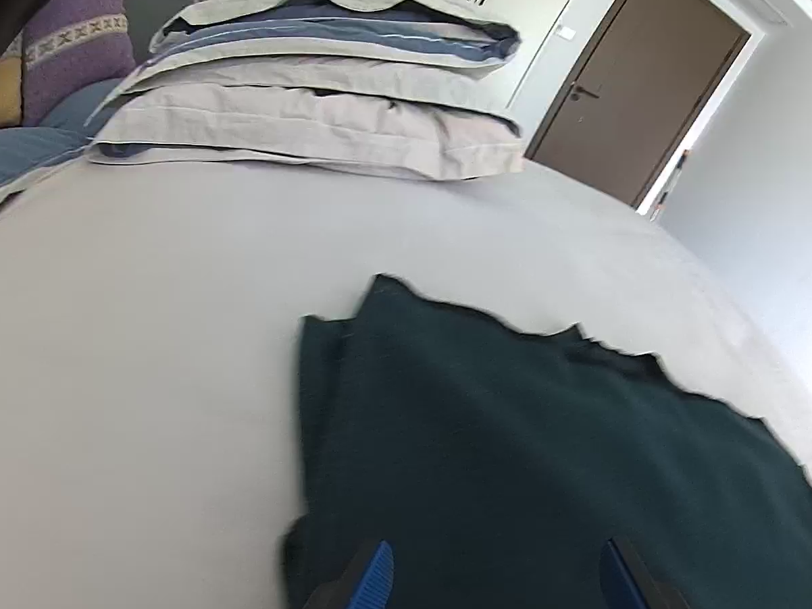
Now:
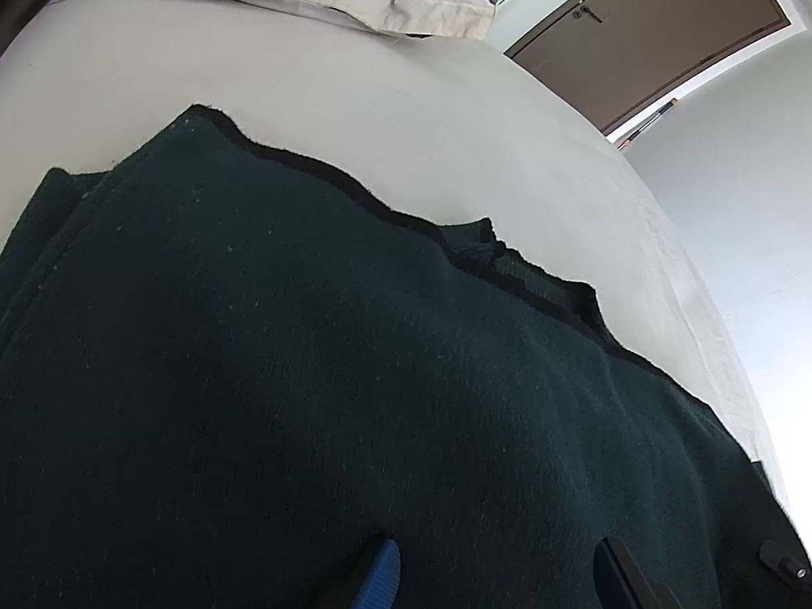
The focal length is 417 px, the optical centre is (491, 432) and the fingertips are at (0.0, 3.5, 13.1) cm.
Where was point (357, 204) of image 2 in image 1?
[500, 332]
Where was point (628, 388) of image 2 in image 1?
[697, 417]
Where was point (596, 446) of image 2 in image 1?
[684, 454]
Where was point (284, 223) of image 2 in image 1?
[472, 348]
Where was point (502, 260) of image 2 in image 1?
[593, 351]
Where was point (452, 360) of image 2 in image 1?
[586, 415]
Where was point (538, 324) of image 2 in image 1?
[627, 385]
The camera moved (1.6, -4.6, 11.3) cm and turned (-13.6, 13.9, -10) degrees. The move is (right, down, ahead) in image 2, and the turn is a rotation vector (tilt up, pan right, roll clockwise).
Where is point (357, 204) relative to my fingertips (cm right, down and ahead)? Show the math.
Match in image 1: (500, 332)
Lens distortion: too large to triangulate
Depth ≈ 15.8 cm
Right of the camera ≈ -6.0 cm
Down from the camera ≈ -10.2 cm
From the fingertips = (right, down, depth) - fingertips = (-6.0, -10.2, 15.8) - (0.0, 3.5, 13.1) = (-6.0, -13.7, 2.7) cm
Between the fingers? no
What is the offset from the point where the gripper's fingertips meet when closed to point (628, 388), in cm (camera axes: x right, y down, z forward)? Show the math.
Match in image 1: (697, 417)
Lens distortion: too large to triangulate
Depth ≈ 26.9 cm
Right of the camera ≈ 9.2 cm
Down from the camera ≈ -3.0 cm
From the fingertips = (right, down, depth) - fingertips = (9.2, -3.0, 26.9) - (0.0, 3.5, 13.1) = (9.2, -6.5, 13.8) cm
Between the fingers? no
